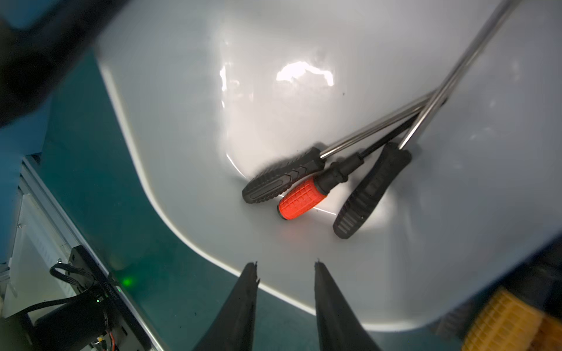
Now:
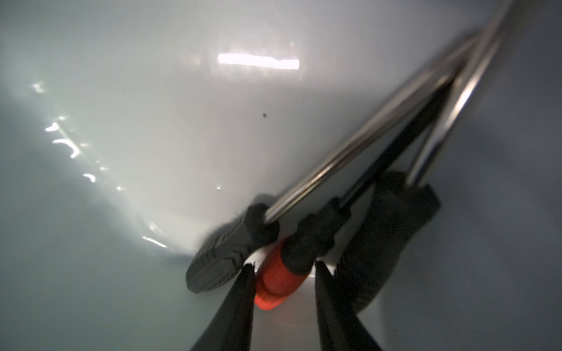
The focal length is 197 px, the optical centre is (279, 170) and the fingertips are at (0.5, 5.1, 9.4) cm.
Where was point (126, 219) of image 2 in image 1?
[223, 137]
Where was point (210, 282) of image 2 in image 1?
[264, 193]
